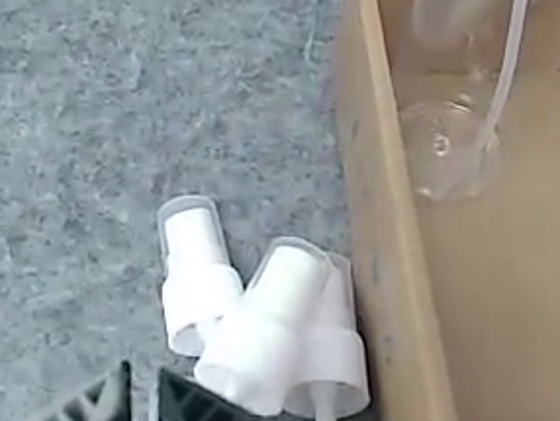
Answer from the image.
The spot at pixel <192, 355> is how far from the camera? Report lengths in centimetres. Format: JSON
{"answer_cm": 25.2}
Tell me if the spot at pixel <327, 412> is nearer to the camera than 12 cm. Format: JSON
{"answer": false}
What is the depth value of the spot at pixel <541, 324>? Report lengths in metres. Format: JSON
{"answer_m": 0.275}
